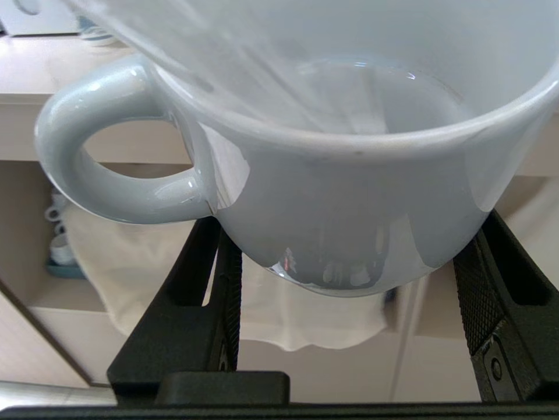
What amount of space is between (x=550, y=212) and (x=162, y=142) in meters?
0.601

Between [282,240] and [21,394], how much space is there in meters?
1.357

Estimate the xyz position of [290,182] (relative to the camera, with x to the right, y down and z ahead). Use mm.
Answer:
(2, -5, 67)

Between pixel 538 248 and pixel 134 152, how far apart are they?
0.658 meters

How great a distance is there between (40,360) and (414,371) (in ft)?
3.030

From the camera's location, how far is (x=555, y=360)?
6.6cm

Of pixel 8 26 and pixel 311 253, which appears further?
pixel 8 26

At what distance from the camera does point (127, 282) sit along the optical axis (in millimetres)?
834

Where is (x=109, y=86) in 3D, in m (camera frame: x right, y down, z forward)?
(-0.035, -0.025, 0.082)

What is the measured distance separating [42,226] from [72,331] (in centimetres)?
25.1

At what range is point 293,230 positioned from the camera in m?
0.079

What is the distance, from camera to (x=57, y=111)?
0.084 metres

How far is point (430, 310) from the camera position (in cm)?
74.6

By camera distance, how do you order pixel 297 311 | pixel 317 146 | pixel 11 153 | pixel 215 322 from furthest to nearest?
pixel 297 311 → pixel 11 153 → pixel 215 322 → pixel 317 146

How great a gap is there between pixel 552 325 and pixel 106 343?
101.8cm

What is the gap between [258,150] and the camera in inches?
2.50

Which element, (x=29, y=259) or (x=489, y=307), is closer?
(x=489, y=307)

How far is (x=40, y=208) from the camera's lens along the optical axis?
901 mm

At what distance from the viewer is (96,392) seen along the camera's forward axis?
109.6cm

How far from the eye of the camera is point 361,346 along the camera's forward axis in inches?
29.95

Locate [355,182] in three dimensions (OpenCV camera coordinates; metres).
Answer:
(0.013, -0.005, 0.063)

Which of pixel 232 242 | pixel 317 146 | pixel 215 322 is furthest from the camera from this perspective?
pixel 232 242

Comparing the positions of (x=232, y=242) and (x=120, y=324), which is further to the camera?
(x=120, y=324)
